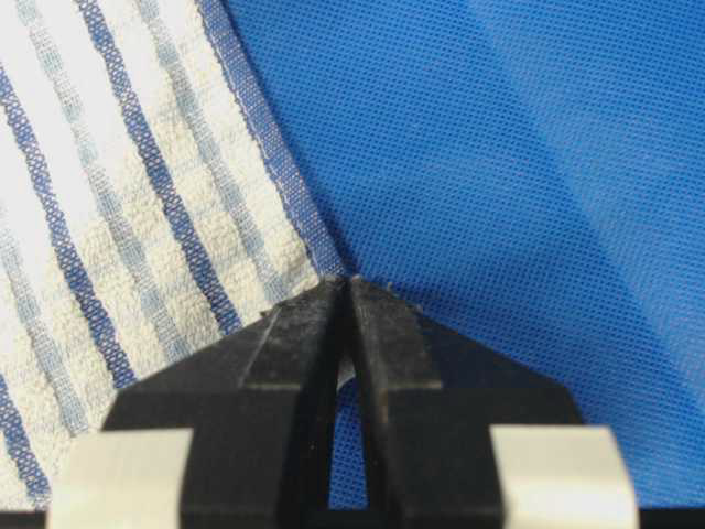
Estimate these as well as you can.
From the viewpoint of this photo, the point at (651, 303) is 14.3 centimetres away.
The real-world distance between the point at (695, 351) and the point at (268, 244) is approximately 8.8 centimetres.
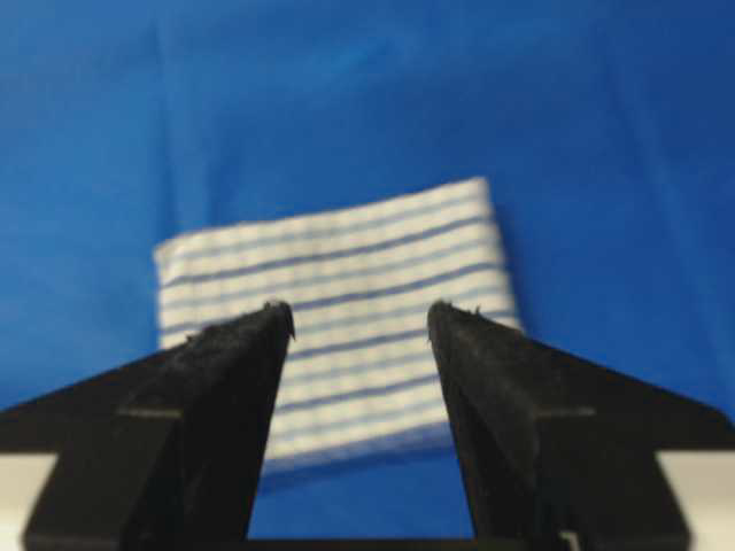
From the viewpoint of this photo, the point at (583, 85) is 45.6 centimetres away.
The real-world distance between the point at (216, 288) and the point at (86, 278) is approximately 7.3 centimetres.
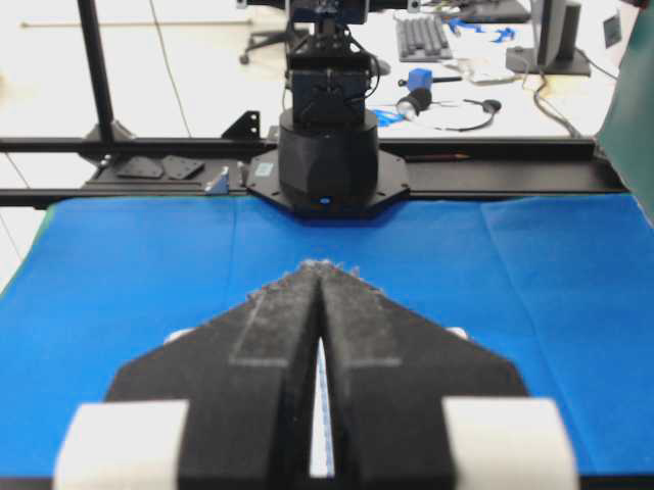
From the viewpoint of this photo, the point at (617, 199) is 81.7 centimetres away.
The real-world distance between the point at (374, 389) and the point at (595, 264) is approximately 67.1 centimetres.
